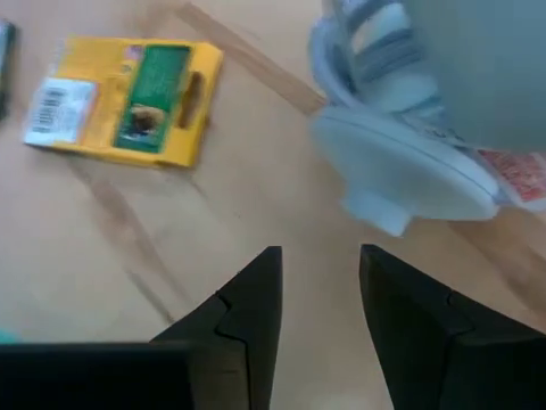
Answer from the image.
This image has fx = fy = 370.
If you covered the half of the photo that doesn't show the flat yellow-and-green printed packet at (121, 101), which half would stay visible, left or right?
left
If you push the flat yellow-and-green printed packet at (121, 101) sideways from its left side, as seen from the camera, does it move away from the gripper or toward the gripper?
toward the gripper
